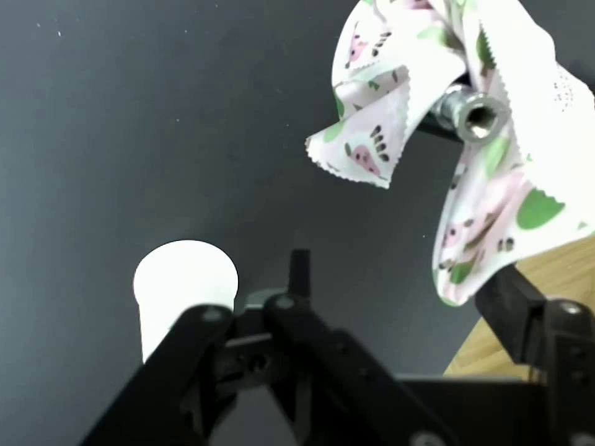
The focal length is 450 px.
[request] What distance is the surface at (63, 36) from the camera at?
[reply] around 326 millimeters
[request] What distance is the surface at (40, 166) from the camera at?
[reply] around 353 millimeters
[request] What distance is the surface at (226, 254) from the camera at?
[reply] around 415 millimeters
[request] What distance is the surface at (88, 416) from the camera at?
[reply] around 446 millimeters
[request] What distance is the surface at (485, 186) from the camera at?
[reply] around 144 millimeters
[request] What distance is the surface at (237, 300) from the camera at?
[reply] around 435 millimeters
